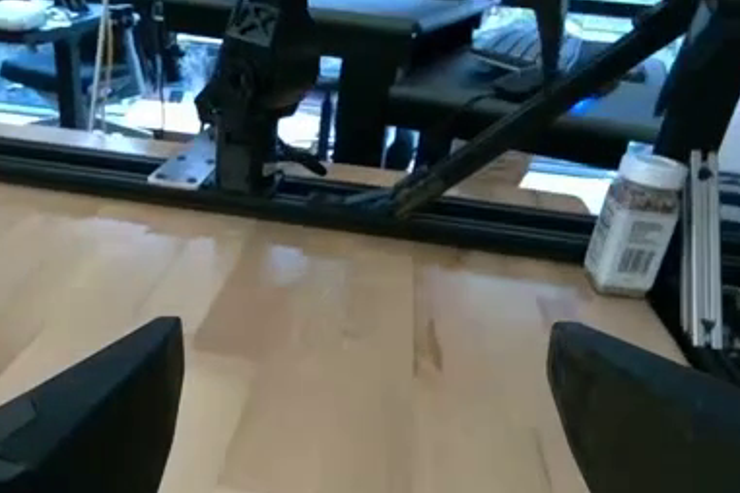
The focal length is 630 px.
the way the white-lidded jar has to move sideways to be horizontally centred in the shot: left.
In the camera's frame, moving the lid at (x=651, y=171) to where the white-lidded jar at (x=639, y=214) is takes 0 centimetres to the left, 3 centimetres down and 1 centimetre forward.
